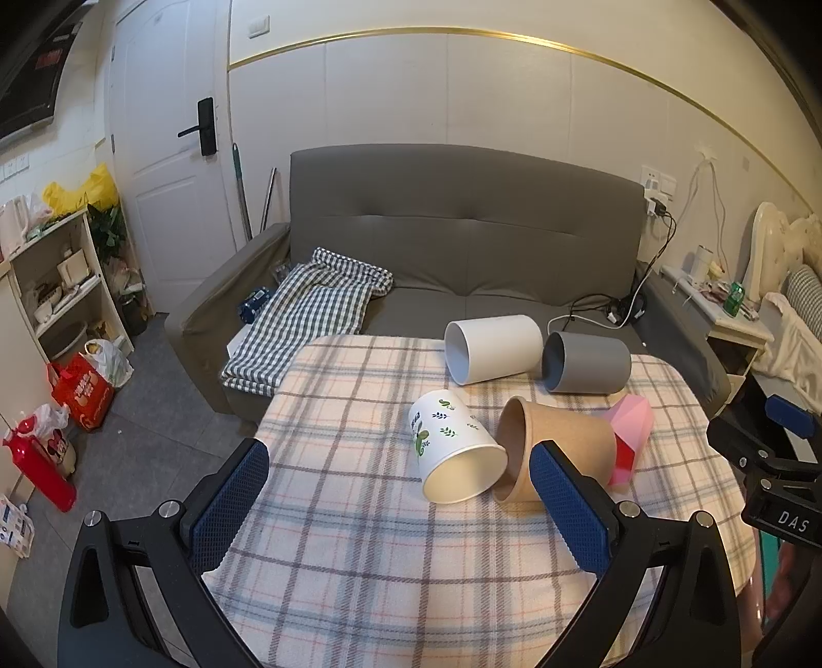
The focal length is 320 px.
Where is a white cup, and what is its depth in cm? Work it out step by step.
Location: (492, 348)
Edges: (490, 317), (497, 379)
Span in pixels = √((497 − 490)² + (379 − 317)²) = 62 px
Actual span ≈ 6.9 cm
Depth = focal length × actual span ÷ span in pixels = 320 × 6.9 ÷ 62 = 35.6 cm
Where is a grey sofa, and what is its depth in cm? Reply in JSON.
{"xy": [462, 246], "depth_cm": 90.2}
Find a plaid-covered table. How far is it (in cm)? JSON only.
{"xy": [359, 565], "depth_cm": 20.2}
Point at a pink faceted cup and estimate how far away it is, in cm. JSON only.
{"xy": [629, 441], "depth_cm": 21.4}
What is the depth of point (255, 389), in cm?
65.0
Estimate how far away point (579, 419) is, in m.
0.22
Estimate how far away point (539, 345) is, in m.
0.34
